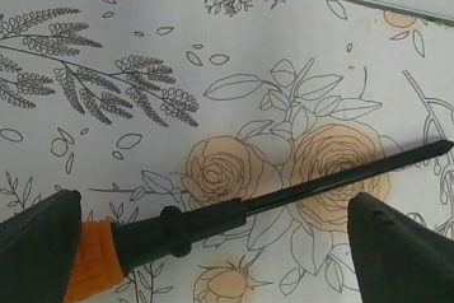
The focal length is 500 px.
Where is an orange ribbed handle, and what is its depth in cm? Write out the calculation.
Position in the image: (96, 271)
Edges: (92, 294), (109, 223)
Size in the image = sqrt((109 - 92)^2 + (294 - 223)^2) = 73 px
Real size: about 2.1 cm
Depth = focal length * real size / size in the image = 500 * 2.1 / 73 = 14.4 cm
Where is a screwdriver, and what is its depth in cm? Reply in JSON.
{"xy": [112, 251], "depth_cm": 14.4}
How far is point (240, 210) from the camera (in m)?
0.163
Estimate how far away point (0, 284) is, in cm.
9.5
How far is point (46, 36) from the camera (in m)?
0.169
